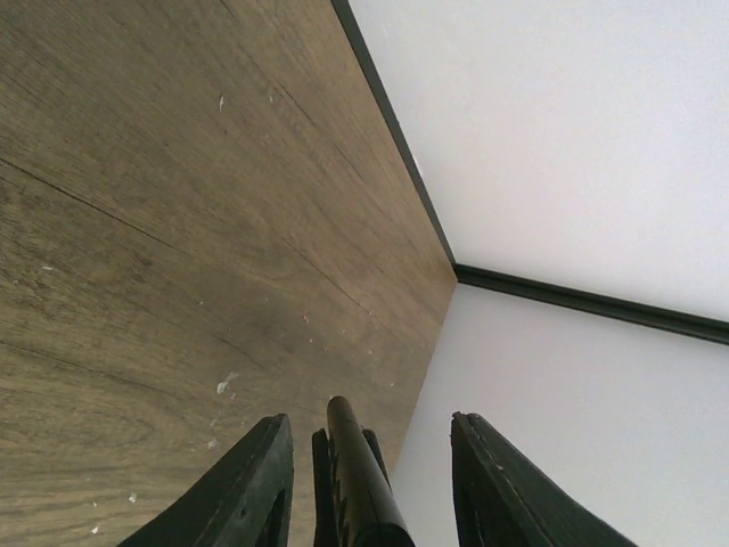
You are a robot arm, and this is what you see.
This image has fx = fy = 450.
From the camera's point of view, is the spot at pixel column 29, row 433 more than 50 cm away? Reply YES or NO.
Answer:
NO
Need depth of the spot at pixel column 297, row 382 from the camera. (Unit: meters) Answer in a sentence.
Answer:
Seen from the camera, the spot at pixel column 297, row 382 lies at a depth of 0.413 m.
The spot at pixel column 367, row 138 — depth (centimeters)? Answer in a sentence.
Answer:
The spot at pixel column 367, row 138 has a depth from the camera of 42.8 cm.
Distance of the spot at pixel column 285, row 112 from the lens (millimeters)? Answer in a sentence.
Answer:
The distance between the lens and the spot at pixel column 285, row 112 is 317 mm.
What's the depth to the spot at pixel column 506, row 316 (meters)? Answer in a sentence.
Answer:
From the lens, the spot at pixel column 506, row 316 is about 0.829 m away.
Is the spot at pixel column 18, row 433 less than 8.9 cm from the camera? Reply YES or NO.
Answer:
NO
